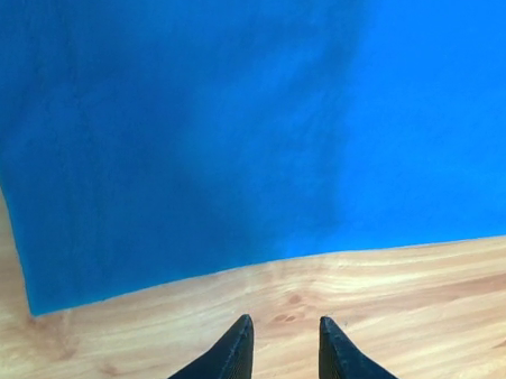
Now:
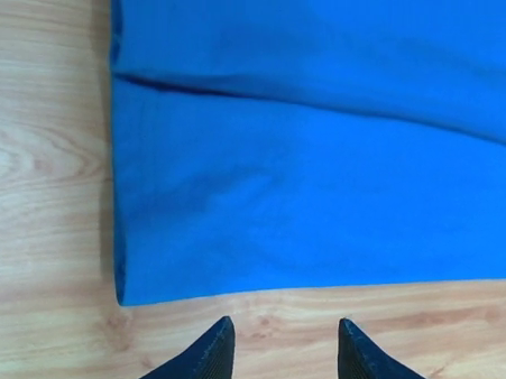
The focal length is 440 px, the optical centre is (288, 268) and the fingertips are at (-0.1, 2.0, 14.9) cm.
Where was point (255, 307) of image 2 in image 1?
[280, 281]
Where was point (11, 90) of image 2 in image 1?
out of view
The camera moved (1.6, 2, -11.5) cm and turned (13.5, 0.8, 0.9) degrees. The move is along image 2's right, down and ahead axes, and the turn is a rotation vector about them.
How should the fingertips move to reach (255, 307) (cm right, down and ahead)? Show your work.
In image 1: (280, 281)
Lens distortion: small
Without the rotation = (280, 281) rotated by (-13.5, -0.8, -0.9) degrees = (274, 388)
Shift in y = 388 - 307 = 81 px
Pixels from centre = 388 - 268 = 120 px
Depth = (focal length * move down - pixels from centre * move ahead) / shift = (440 * 2 - 120 * (-11.5)) / 81 = (880 - (-1380)) / 81 = 2260 / 81 = 27.9 cm
Right of the camera = (x - centre x) * depth / focal length = (255 - 288) * 27.9 / 440 = -2.1 cm
Down from the camera = (y - centre y) * depth / focal length = (307 - 268) * 27.9 / 440 = 2.5 cm
From the fingertips = (right, down, depth) - fingertips = (-2.1, 2.5, 27.9) - (-0.1, 2.0, 14.9) = (-2.0, 0.5, 13.0) cm
If I closed now, would that point be between the fingertips? no
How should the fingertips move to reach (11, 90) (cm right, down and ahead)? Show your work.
In image 1: out of view, so can't triangulate
Depth by eye ~ 18.1 cm
Right of the camera ~ -11.6 cm
Down from the camera ~ -7.5 cm
From the fingertips = (right, down, depth) - fingertips = (-11.6, -7.5, 18.1) - (-0.1, 2.0, 14.9) = (-11.5, -9.5, 3.2) cm
If I closed now, would that point be between the fingertips? no
